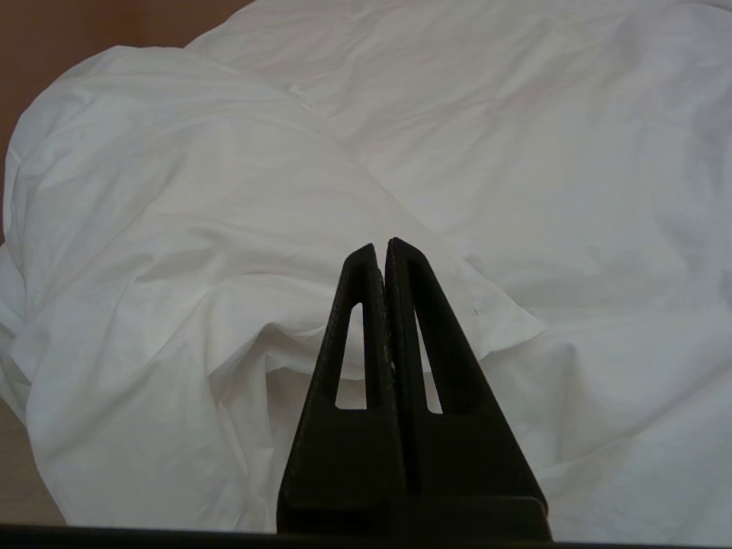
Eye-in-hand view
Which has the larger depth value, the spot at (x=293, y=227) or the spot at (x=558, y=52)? Of the pair the spot at (x=293, y=227) and the spot at (x=558, y=52), the one farther out is the spot at (x=558, y=52).
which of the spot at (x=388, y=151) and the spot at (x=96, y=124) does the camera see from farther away Seen from the camera, of the spot at (x=388, y=151) and the spot at (x=96, y=124) the further one is the spot at (x=388, y=151).
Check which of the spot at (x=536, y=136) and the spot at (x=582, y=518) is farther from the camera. Of the spot at (x=536, y=136) and the spot at (x=582, y=518), the more distant from the viewpoint is the spot at (x=536, y=136).
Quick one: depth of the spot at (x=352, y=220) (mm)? In this image, the depth of the spot at (x=352, y=220) is roughly 294 mm.
